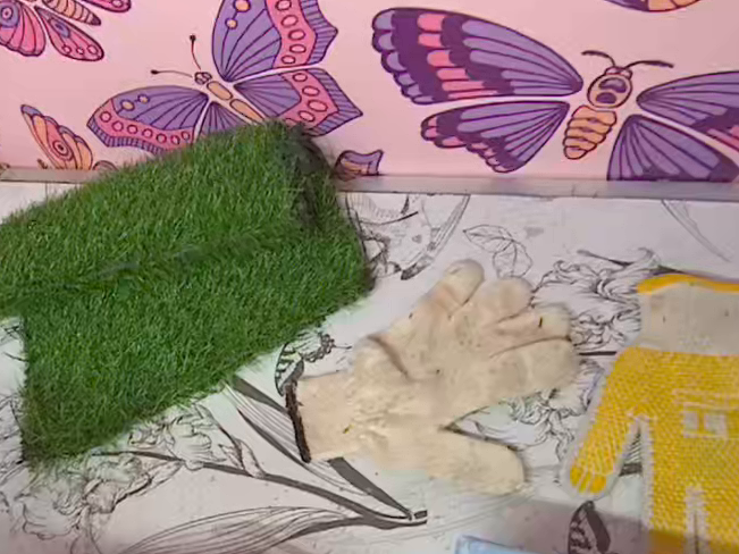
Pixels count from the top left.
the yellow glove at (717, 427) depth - 54 cm
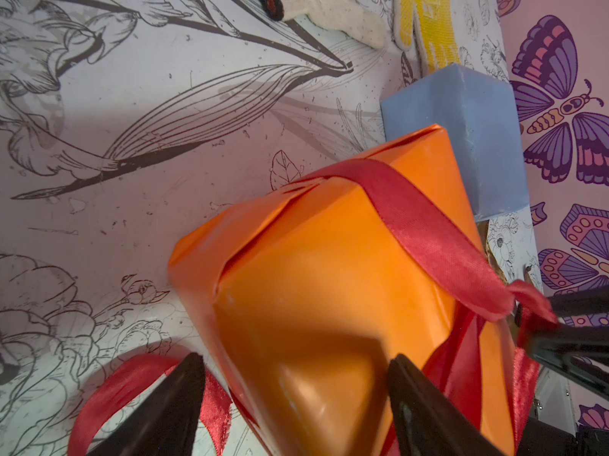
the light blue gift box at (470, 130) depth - 22 cm
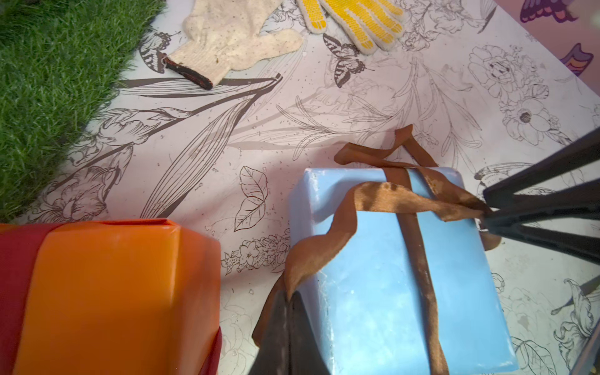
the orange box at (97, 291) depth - 9 cm
